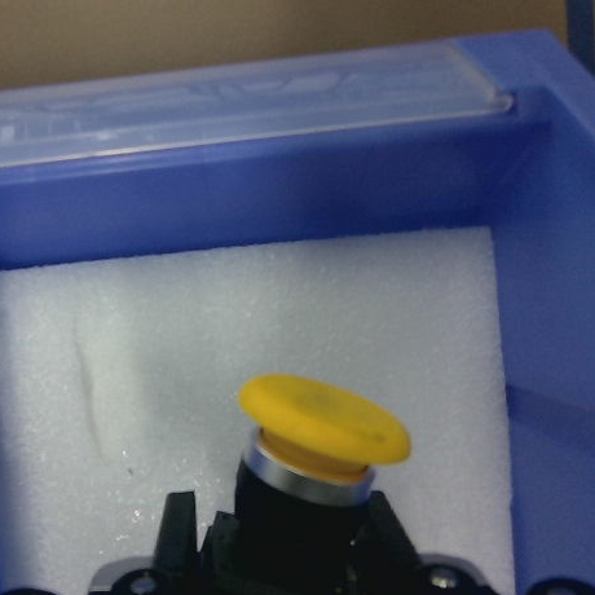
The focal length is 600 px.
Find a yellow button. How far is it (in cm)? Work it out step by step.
Pixel: (322, 430)
Edges: (241, 402), (405, 457)
Size in the image = √((405 − 241)² + (457 − 402)²) = 173 px
Actual size ≈ 3.7 cm
Distance from the camera = focal length × actual size ÷ size in the image = 600 × 3.7 ÷ 173 = 12.8 cm
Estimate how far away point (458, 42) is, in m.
0.167
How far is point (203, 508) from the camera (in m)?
0.145
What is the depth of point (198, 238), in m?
0.188
